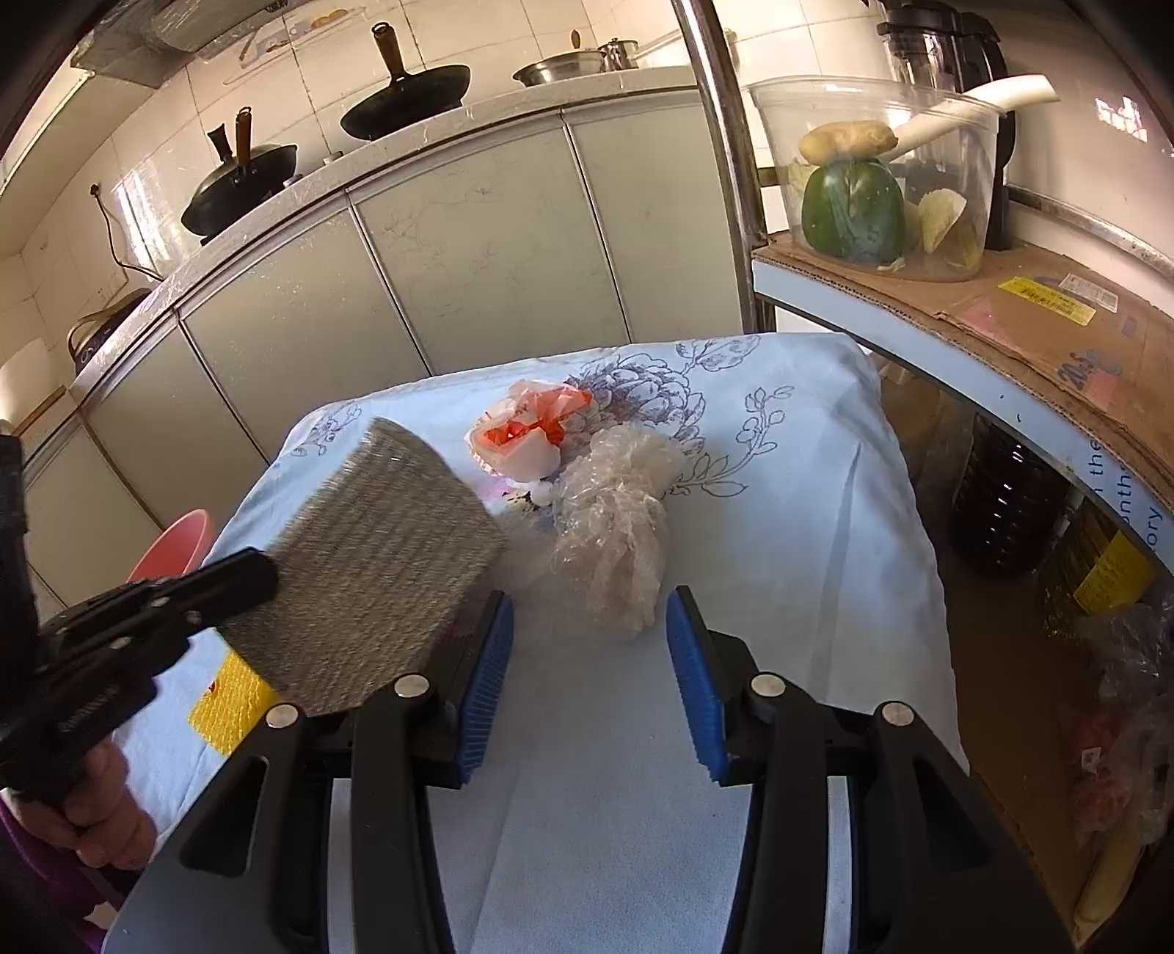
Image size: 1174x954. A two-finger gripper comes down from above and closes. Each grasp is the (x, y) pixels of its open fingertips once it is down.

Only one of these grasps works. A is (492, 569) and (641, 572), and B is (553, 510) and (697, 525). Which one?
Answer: B

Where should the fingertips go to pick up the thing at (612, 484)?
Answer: [[541, 536], [707, 528]]

